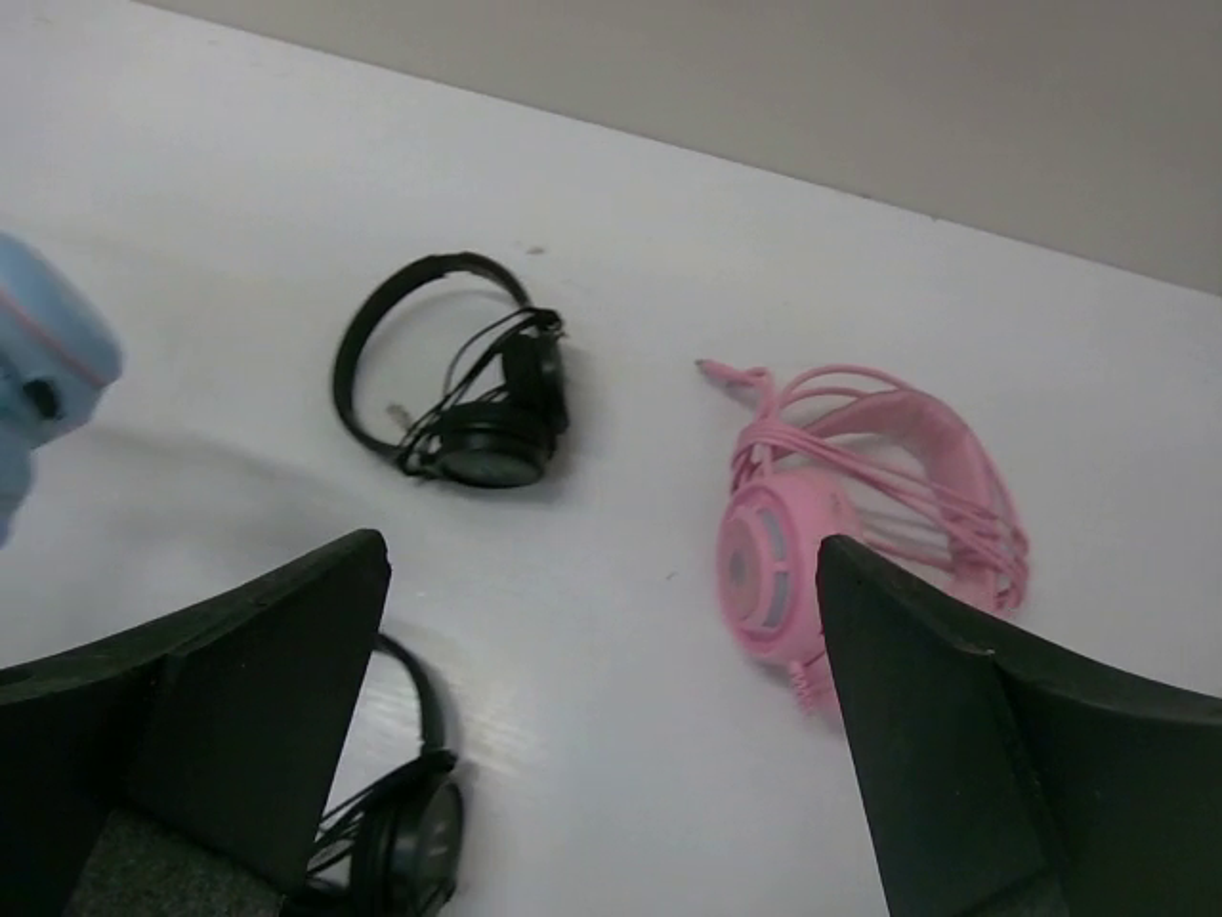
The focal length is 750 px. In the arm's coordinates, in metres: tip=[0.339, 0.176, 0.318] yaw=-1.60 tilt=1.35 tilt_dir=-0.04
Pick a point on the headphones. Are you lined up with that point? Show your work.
Headphones: pixel (489, 440)
Going straight down, the gripper lands at: (606, 737)
Error right in the image ≈ -0.068 m
Error up in the image ≈ 0.152 m
Image right, in the arm's axes = (cos(yaw), sin(yaw)) = (cos(-1.60), sin(-1.60)) = (-0.029, -1.000)
Image up, in the arm's axes = (-sin(yaw), cos(yaw)) = (1.000, -0.029)
Move = error right × image right + error up × image up = -0.068 × (-0.029, -1.000) + 0.152 × (1.000, -0.029) = (0.154, 0.064) m
Goal = tip + move = (0.339, 0.176) + (0.154, 0.064) = (0.493, 0.240) m
Distance to move = √(0.154² + 0.064²) = 0.167 m
Lined up (within 0.02 m)? 0.167 ≥ 0.02, so no
